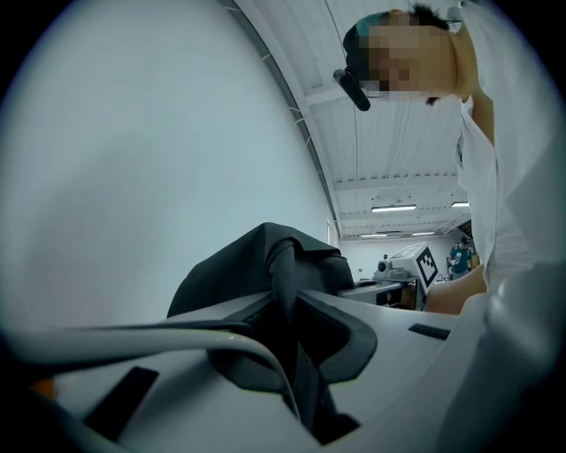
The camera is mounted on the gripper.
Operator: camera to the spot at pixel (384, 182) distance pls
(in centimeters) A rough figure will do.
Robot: Estimated at 225 cm.
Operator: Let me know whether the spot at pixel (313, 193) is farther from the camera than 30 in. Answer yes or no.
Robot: yes
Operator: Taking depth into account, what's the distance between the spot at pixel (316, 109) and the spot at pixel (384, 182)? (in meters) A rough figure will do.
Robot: ~1.99 m
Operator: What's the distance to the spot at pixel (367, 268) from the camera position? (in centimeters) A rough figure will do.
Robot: Somewhere near 498 cm.
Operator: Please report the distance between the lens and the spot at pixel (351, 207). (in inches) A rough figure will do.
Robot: Roughly 146 in.
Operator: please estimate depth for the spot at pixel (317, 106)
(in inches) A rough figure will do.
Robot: Estimated at 47 in.
